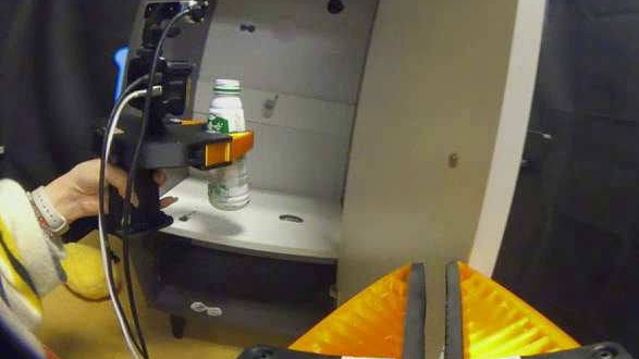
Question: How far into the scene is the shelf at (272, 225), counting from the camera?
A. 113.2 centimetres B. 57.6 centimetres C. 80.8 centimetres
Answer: B

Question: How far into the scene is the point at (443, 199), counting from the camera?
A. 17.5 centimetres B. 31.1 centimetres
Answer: A

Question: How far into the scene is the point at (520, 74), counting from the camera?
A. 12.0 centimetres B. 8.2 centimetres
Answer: A

